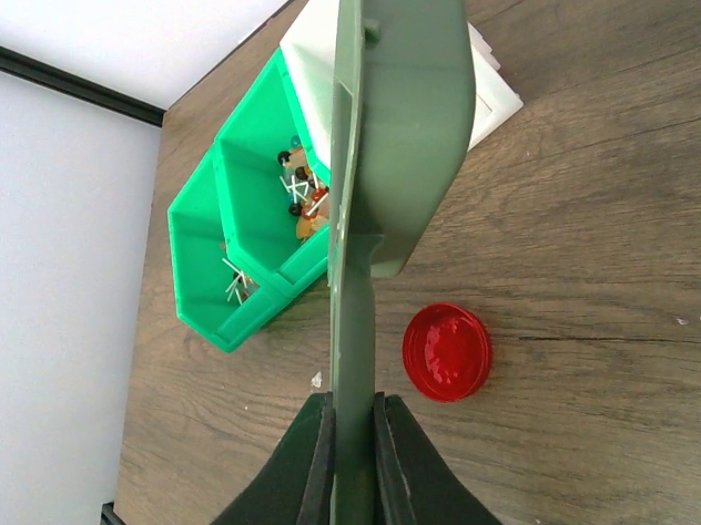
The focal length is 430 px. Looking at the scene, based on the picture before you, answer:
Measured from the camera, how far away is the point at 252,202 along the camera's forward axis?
0.411 meters

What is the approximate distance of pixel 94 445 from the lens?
2.415 ft

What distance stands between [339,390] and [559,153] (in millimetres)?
240

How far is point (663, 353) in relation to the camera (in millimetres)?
212

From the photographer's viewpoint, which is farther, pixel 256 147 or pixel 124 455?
pixel 124 455

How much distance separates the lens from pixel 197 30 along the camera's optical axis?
63.2 centimetres

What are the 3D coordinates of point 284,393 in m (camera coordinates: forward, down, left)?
(0.423, 0.129, 0.065)

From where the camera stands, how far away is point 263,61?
0.564m

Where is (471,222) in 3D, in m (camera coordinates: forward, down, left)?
(0.301, -0.028, -0.084)

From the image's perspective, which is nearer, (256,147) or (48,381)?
(256,147)

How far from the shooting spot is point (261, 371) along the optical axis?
1.499 feet

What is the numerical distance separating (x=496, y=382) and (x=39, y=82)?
2.833 ft

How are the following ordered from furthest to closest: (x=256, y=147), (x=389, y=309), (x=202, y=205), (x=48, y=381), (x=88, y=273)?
(x=88, y=273) > (x=48, y=381) > (x=202, y=205) > (x=256, y=147) > (x=389, y=309)

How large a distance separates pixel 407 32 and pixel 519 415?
0.242 m

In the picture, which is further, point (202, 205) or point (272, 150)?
point (202, 205)

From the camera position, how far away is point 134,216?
826 millimetres

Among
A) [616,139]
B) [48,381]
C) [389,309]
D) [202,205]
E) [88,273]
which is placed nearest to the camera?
[616,139]

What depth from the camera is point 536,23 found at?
28.8 centimetres

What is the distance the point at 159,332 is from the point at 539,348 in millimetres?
591

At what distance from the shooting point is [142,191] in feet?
2.762

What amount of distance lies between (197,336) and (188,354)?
3.7cm

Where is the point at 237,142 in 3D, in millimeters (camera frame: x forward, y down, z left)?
(440, -123, 115)

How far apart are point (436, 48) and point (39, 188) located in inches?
33.44
